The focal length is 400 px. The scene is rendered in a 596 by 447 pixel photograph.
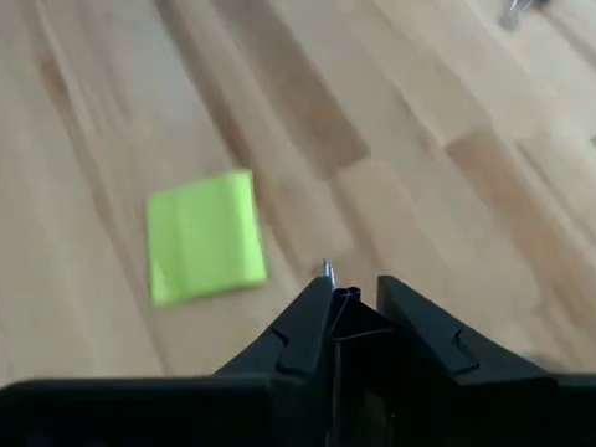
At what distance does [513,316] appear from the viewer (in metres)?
0.23

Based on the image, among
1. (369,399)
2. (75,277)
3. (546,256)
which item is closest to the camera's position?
(369,399)

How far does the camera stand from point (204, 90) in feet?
1.02

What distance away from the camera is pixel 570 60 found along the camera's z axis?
292 mm

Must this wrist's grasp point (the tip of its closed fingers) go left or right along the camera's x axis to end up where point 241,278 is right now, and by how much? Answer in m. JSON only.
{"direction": "left", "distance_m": 0.052}

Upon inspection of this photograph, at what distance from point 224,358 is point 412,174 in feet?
0.56

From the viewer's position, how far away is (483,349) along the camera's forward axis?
0.211ft

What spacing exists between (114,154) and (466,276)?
257 millimetres

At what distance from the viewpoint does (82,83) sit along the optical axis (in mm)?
325

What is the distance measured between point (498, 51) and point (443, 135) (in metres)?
0.09

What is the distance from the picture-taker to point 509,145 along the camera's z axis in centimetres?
27.3

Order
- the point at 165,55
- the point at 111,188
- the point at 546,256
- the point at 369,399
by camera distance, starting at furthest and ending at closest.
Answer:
the point at 165,55, the point at 111,188, the point at 546,256, the point at 369,399

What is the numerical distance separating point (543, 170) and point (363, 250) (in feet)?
0.44

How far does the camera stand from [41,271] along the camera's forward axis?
0.896ft

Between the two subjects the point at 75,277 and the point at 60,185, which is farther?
the point at 60,185

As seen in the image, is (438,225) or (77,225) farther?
(77,225)

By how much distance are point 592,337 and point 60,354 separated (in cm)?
32.0

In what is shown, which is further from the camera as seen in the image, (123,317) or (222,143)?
(222,143)

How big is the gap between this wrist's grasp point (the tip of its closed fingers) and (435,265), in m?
0.16

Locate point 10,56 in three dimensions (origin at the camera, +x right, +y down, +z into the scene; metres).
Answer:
(-0.235, -0.137, 0.341)

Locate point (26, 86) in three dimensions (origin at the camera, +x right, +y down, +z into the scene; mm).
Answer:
(-214, -108, 329)

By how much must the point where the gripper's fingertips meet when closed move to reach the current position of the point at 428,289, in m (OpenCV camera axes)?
(0.064, 0.022, 0.136)

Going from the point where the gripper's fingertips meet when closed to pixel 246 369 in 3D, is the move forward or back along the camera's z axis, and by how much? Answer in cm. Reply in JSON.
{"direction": "back", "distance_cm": 4.8}

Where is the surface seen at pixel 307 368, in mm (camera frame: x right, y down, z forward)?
(1, 22, 61)

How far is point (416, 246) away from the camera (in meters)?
0.26

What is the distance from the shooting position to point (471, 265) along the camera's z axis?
248mm

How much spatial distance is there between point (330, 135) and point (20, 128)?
235 mm
